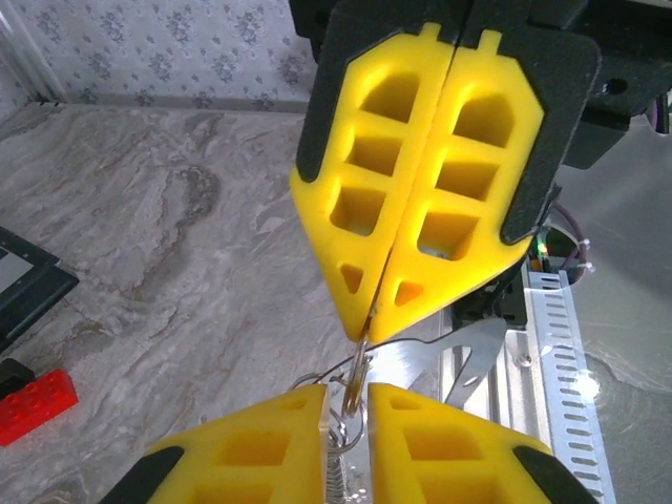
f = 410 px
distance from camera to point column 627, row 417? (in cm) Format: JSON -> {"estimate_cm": 33.8}
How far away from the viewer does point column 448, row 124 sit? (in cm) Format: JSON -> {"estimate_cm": 8.0}
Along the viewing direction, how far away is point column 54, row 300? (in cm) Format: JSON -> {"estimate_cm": 43.6}
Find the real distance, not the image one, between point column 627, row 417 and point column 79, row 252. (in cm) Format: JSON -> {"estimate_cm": 58.4}
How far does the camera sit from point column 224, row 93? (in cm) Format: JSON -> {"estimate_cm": 72.8}
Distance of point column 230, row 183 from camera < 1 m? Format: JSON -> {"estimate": true}
